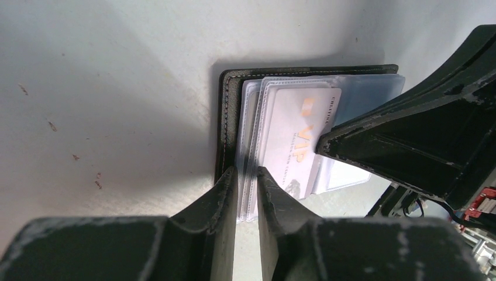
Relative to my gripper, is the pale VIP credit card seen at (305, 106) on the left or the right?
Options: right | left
right
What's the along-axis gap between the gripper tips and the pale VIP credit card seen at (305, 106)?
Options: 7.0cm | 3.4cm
3.4cm
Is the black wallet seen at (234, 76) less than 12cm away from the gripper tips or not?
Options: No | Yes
Yes
